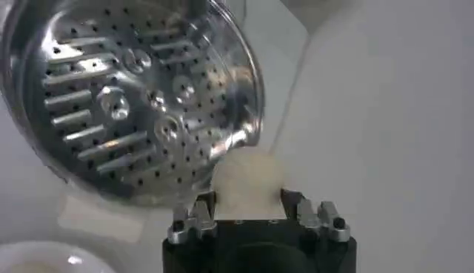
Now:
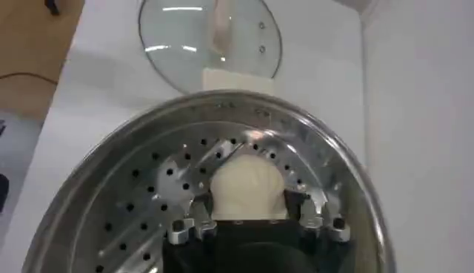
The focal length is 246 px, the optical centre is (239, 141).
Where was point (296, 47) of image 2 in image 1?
[255, 30]
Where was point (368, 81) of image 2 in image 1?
[298, 80]
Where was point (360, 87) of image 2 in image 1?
[291, 81]
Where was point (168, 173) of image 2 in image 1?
[130, 26]
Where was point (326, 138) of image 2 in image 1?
[245, 47]
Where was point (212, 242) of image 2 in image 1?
on the gripper
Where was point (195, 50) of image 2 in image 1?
out of view
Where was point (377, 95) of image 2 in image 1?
[301, 89]
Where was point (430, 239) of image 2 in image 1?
[298, 181]
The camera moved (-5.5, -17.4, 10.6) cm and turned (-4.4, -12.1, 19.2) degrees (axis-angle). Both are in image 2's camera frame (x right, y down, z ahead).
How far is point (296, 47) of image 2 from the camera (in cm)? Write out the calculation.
In image 1: (255, 30)
Lens distortion: small
With the camera's turn undone = (255, 30) rotated by (4.4, 12.1, -19.2) degrees = (266, -4)
Disparity in y = -4 - 47 = -51 px
Pixels from centre = -4 - 141 = -145 px
Depth = (focal length * move down - pixels from centre * move ahead) / disparity = (246 * (-17.4) - (-145) * 10.6) / (-51) = (-4280.4 - (-1537)) / (-51) = -2743.4 / (-51) = 53.8 cm
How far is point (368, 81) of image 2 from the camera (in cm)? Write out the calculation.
In image 1: (298, 80)
Lens distortion: small
With the camera's turn undone = (298, 80) rotated by (4.4, 12.1, -19.2) degrees = (328, 28)
Disparity in y = 28 - 81 = -53 px
Pixels from centre = 28 - 141 = -113 px
Depth = (focal length * move down - pixels from centre * move ahead) / disparity = (246 * (-17.4) - (-113) * 10.6) / (-53) = (-4280.4 - (-1197.8)) / (-53) = -3082.6 / (-53) = 58.2 cm
